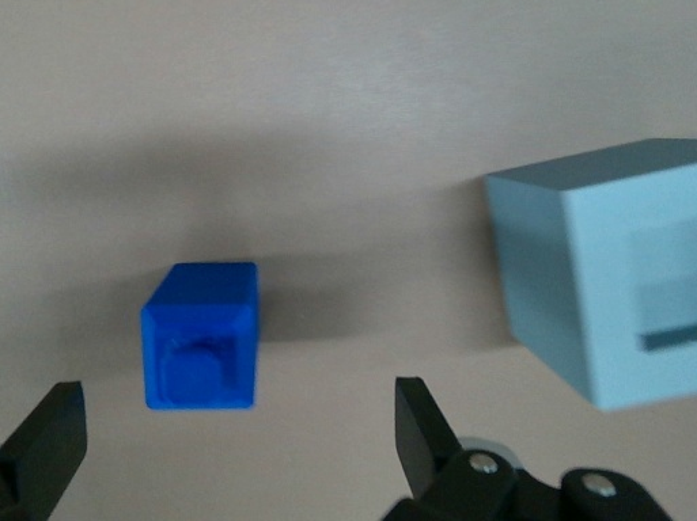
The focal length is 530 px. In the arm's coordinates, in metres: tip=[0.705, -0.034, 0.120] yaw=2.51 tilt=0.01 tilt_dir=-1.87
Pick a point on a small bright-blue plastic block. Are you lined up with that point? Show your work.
Small bright-blue plastic block: pixel (200, 316)
Where the gripper would land: (254, 314)
Offset right in the image ≈ -0.021 m
Offset up in the image ≈ 0.001 m
Image right, in the arm's axes = (cos(yaw), sin(yaw)) = (cos(2.51), sin(2.51)) = (-0.807, 0.590)
Image up, in the arm's axes = (-sin(yaw), cos(yaw)) = (-0.590, -0.807)
Move = offset right × image right + offset up × image up = -0.021 × (-0.807, 0.590) + 0.001 × (-0.590, -0.807) = (0.016, -0.013) m
Goal = tip + move = (0.705, -0.034) + (0.016, -0.013) = (0.721, -0.047) m
Distance to move = √(0.016² + (-0.013)²) = 0.021 m
Lined up (within 0.02 m)? 0.021 ≥ 0.02, so no
